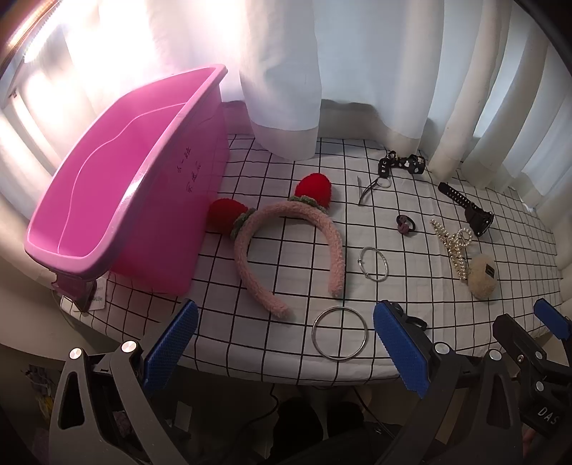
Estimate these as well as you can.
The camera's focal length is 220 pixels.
distance from the surface at (128, 226) to the surface at (414, 76)? In centimetres, please. Format: JSON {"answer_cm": 40.2}
distance from the surface at (388, 96) to the surface at (129, 270)? In centimetres, please. Format: JSON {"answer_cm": 44.3}
distance from the surface at (266, 126) to the surface at (237, 349)? In centimetres, please. Format: JSON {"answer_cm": 35.4}
Report the depth value at the surface at (129, 270). In centimetres, please. Format: JSON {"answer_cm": 16.4}
Estimate the camera's range to the surface at (241, 360). In centimetres, please. Format: JSON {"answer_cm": 24.8}
